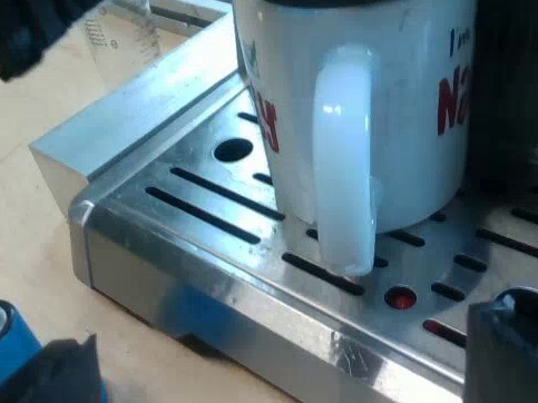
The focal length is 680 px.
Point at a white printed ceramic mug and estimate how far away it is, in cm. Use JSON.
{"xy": [354, 29], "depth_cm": 19.9}
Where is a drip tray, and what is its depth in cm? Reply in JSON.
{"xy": [179, 235], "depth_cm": 27.6}
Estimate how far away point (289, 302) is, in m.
0.24
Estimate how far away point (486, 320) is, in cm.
10.6
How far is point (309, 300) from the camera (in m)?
0.24
